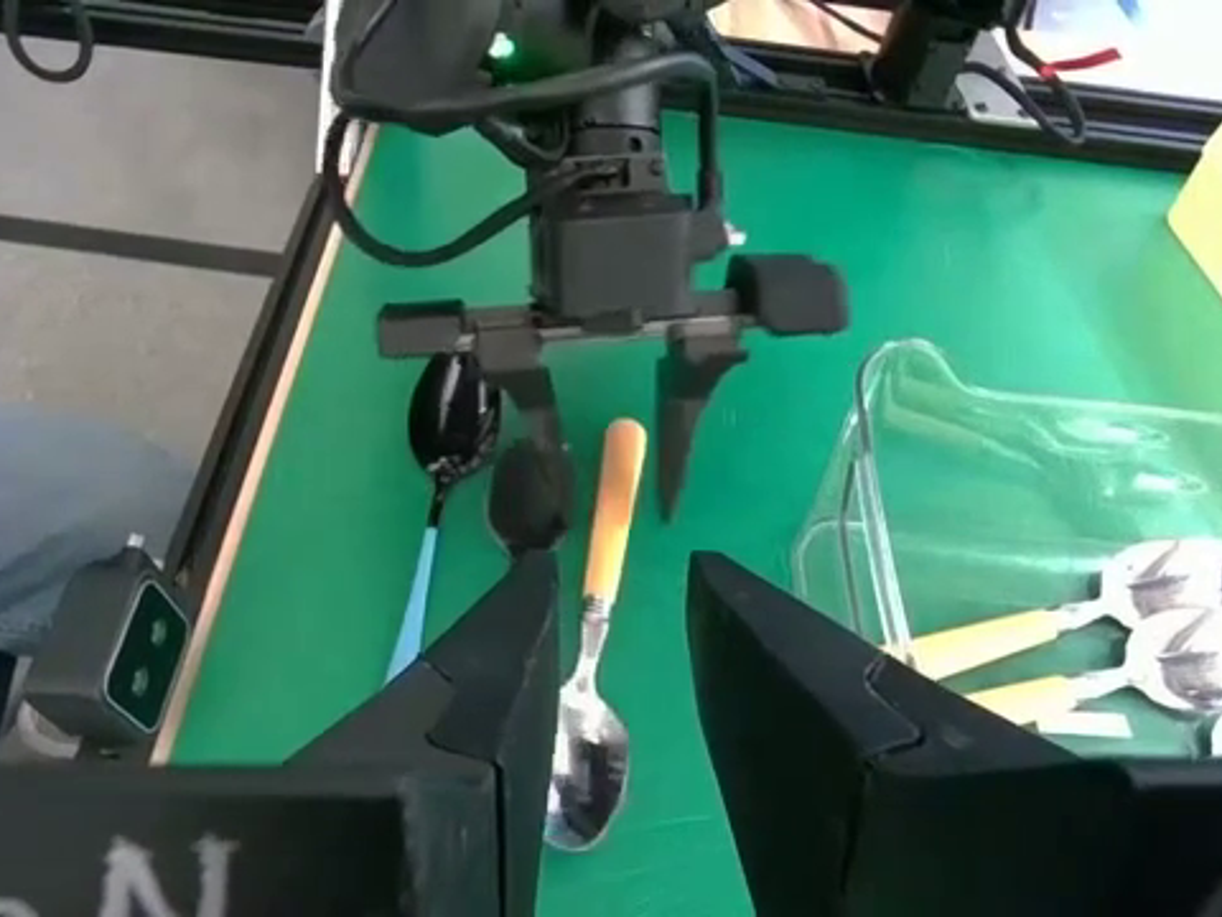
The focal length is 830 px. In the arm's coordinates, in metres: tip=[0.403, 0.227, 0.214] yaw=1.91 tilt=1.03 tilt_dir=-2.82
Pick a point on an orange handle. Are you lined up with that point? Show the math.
Orange handle: at (627, 434)
Where the gripper would land if lowered vertically: (574, 899)
Error right in the picture ≈ 0.024 m
Error up in the picture ≈ 0.182 m
Picture right, in the arm's axes = (cos(yaw), sin(yaw)) = (cos(1.91), sin(1.91)) = (-0.333, 0.943)
Picture up, in the arm's axes = (-sin(yaw), cos(yaw)) = (-0.943, -0.333)
Move = error right · picture right + error up · picture up = 0.024 · (-0.333, 0.943) + 0.182 · (-0.943, -0.333) = (-0.180, -0.038) m
Target = tip + move = (0.403, 0.227) + (-0.180, -0.038) = (0.223, 0.189) m
Distance to move = √((-0.180)² + (-0.038)²) = 0.184 m
Lined up (within 0.02 m)? 0.184 ≥ 0.02, so no
